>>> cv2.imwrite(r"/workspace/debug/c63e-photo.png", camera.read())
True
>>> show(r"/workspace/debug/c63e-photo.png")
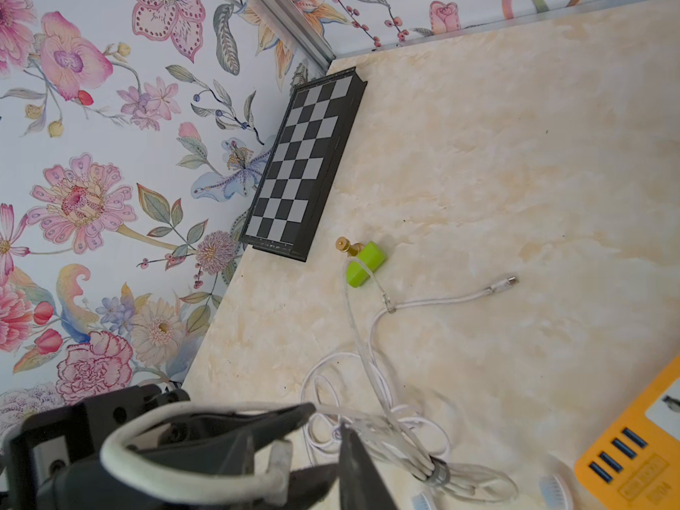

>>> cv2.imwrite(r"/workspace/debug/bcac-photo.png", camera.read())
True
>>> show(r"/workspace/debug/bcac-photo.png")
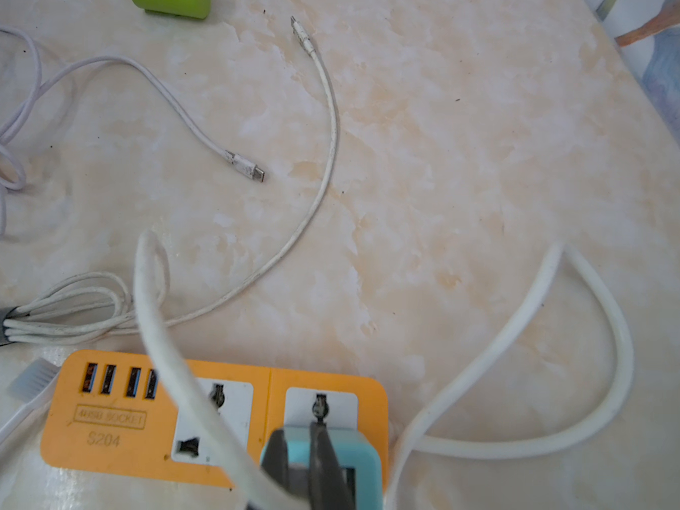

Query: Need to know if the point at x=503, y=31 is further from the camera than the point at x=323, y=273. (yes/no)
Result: Yes
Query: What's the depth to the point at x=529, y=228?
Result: 23.4 centimeters
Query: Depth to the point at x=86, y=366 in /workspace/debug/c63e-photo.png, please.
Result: 57.1 centimeters
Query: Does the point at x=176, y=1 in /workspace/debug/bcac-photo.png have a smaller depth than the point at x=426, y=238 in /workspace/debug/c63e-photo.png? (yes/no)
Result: Yes
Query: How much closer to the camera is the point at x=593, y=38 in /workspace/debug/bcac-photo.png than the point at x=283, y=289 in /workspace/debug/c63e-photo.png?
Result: 26.4 centimeters
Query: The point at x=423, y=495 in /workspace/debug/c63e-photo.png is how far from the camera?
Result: 34.0 centimeters
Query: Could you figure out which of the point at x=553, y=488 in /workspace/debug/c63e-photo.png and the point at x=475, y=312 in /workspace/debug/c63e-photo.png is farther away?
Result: The point at x=475, y=312 in /workspace/debug/c63e-photo.png
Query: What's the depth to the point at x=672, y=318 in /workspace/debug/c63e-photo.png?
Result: 29.0 centimeters
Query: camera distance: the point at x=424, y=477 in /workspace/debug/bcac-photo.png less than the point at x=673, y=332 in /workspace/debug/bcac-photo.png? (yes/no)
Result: Yes
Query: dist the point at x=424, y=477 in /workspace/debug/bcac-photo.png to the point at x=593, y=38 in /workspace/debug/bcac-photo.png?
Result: 33.1 centimeters
